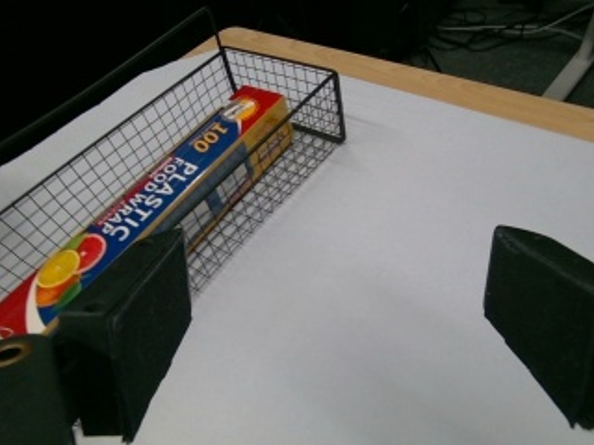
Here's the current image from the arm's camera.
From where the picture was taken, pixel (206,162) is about 32.9 cm away.
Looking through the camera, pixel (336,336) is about 27.8 cm away.
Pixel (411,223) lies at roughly 32.6 cm from the camera.
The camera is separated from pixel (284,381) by 26.5 cm.
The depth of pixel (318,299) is 29.8 cm.
